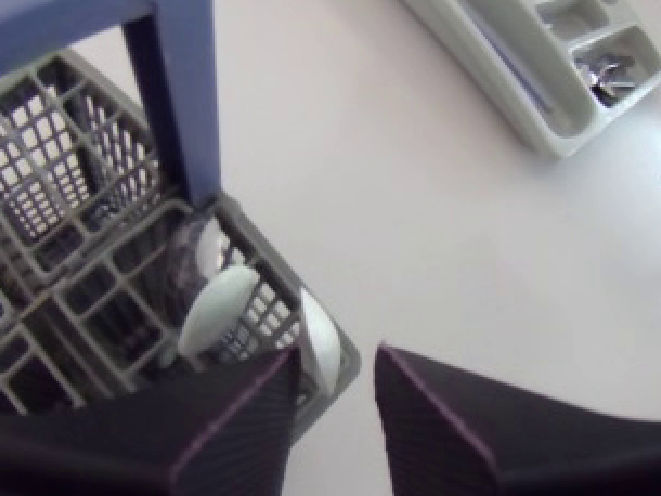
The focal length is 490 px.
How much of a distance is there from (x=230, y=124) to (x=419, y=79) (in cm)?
14.6

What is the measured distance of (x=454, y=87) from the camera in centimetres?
34.7

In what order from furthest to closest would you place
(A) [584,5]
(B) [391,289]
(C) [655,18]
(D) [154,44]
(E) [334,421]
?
1. (C) [655,18]
2. (A) [584,5]
3. (B) [391,289]
4. (E) [334,421]
5. (D) [154,44]

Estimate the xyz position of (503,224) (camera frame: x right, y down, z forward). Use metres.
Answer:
(0.116, -0.015, 0.314)

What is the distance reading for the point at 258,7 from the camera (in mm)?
326

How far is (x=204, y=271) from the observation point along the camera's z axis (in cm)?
12.6

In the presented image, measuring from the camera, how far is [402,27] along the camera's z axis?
35.8cm

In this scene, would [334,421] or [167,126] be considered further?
[334,421]

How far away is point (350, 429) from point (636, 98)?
14.94 inches

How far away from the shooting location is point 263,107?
296mm

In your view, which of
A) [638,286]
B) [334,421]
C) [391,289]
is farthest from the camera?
[638,286]

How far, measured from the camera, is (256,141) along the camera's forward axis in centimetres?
28.7

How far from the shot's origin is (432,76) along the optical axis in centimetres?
34.5

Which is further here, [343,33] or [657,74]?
[657,74]

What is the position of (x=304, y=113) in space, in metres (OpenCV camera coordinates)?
(-0.017, -0.085, 0.303)

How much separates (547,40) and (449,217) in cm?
18.4

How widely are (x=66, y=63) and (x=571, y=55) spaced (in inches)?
14.87

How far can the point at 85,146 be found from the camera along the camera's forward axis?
0.14 meters

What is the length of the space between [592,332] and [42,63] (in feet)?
1.14

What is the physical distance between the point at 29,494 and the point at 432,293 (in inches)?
10.23

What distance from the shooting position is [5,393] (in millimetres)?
104

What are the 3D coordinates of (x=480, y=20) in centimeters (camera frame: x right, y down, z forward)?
(13.0, -19.8, 38.1)

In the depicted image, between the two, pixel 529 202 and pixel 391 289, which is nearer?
pixel 391 289
